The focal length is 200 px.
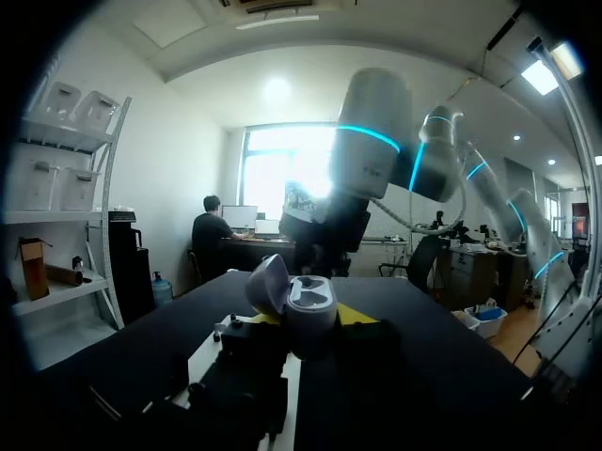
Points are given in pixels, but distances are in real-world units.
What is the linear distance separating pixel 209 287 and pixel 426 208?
111.84 inches

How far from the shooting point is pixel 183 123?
177.6cm

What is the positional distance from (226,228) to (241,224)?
595mm

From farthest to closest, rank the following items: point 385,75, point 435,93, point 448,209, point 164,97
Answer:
point 448,209
point 435,93
point 164,97
point 385,75

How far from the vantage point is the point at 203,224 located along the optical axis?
1.901m

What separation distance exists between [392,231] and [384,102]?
8.544 feet

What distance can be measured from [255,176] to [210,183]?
708 millimetres

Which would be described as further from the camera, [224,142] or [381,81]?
[224,142]

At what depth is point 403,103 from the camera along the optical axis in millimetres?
199

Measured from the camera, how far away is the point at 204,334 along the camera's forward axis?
0.280 m

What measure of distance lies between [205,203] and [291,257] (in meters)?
1.182

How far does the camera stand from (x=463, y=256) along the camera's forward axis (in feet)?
4.414

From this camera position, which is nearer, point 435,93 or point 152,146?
point 152,146

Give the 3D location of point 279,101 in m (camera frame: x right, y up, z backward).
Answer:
(-0.387, 1.651, -2.149)

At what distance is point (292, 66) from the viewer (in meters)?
1.484

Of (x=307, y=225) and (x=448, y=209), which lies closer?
(x=307, y=225)

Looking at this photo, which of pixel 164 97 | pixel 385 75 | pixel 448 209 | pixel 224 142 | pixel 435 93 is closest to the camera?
pixel 385 75

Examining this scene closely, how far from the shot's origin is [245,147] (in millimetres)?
2881

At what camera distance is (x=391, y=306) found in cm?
43.4

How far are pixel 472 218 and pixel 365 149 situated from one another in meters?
2.961

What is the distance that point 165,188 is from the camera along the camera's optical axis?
1.682m

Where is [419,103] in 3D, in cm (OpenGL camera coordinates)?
(139.4, 161.2, -186.4)

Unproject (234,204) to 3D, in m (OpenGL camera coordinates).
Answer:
(-1.164, 0.396, -2.901)
